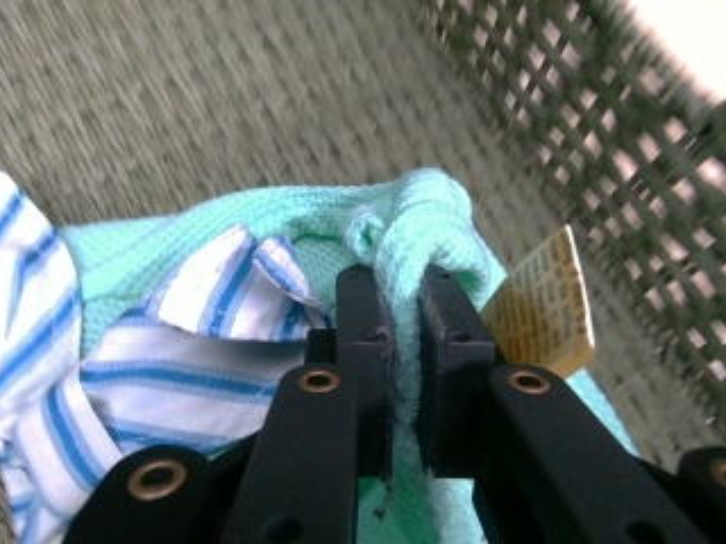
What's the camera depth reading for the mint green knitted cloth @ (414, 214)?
Approx. 0.107 m.
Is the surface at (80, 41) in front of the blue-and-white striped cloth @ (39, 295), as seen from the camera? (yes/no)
No.
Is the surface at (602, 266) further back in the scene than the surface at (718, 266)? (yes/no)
Yes.
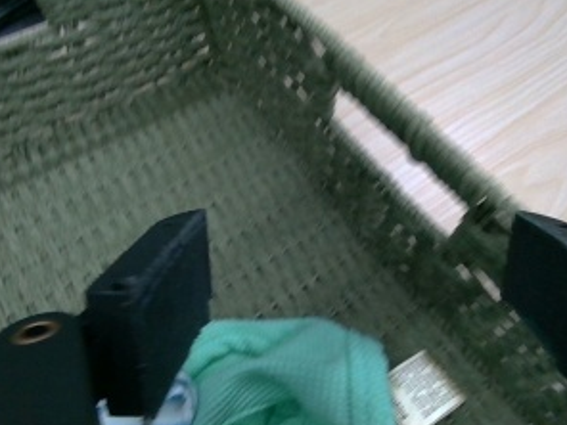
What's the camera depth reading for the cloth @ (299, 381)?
Approx. 0.160 m.
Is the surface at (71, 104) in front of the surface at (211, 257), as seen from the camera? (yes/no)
No.
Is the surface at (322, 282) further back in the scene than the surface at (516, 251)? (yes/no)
Yes.
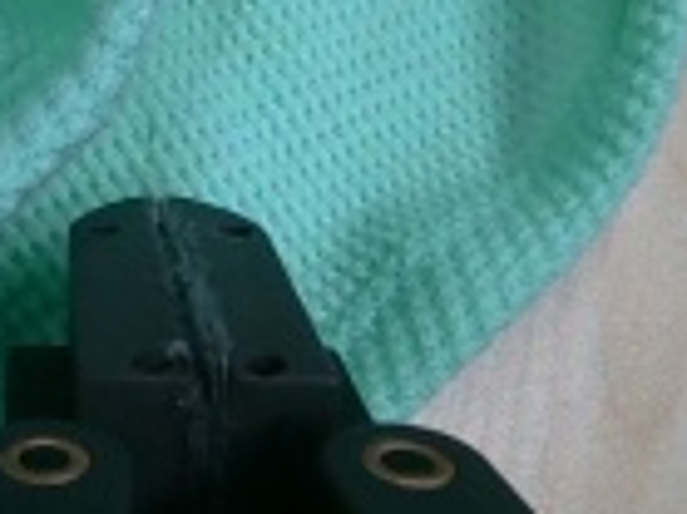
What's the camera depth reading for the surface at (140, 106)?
Approx. 0.102 m.
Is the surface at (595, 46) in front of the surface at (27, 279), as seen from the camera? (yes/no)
No.
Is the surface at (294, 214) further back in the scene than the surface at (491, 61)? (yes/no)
No.
